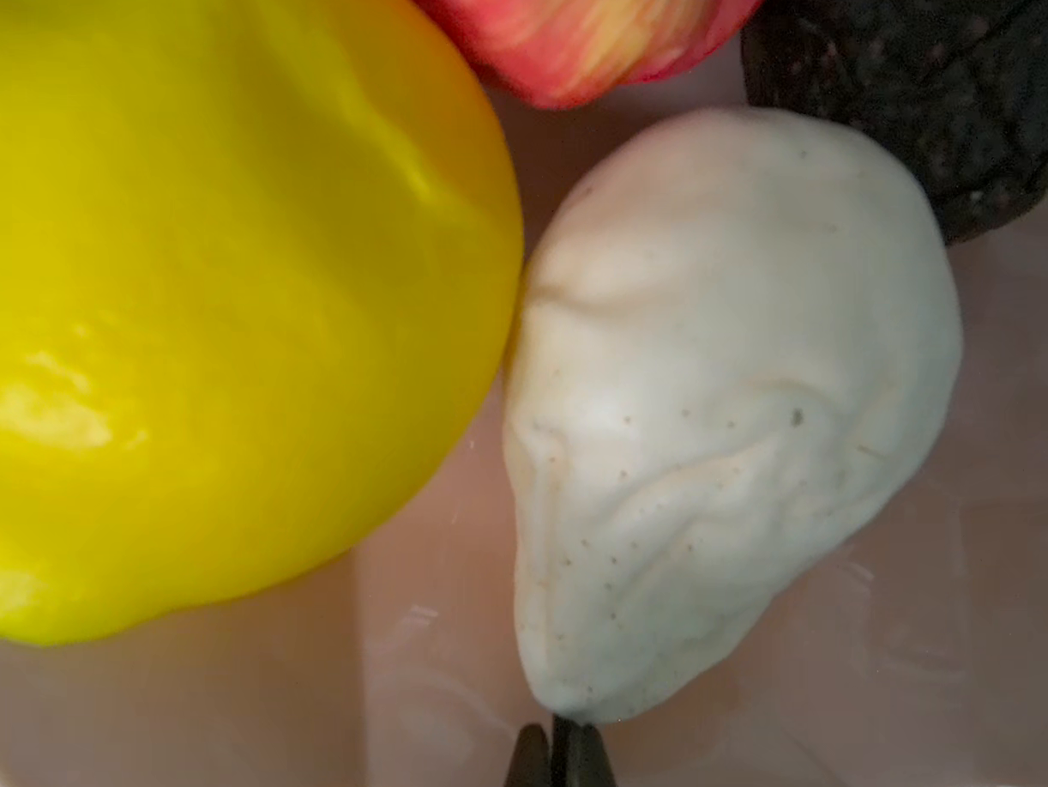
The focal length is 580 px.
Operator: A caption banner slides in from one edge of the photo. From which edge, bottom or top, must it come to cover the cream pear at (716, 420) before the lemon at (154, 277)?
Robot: bottom
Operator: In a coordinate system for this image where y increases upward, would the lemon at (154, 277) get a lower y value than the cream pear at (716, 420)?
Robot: no
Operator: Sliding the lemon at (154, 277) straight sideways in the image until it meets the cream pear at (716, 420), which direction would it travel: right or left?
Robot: right
